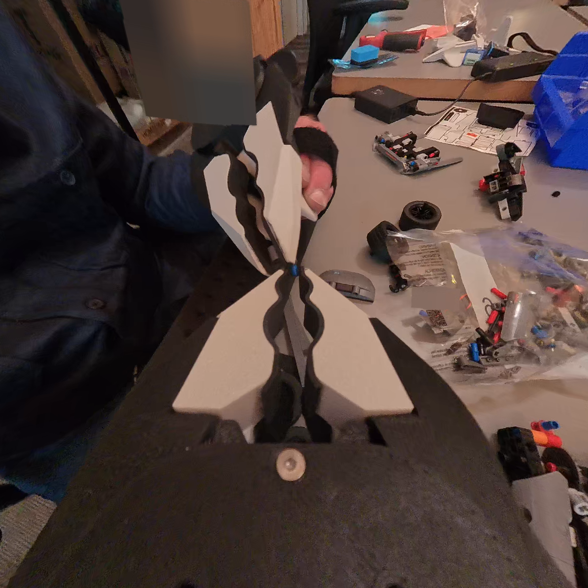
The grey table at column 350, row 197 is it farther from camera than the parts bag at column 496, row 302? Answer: Yes
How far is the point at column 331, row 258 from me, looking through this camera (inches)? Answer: 11.6
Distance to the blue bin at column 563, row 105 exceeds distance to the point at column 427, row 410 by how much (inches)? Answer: 11.6
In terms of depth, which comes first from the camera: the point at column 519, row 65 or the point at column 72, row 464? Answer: point at column 72, row 464
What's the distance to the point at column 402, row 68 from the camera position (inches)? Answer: 21.3
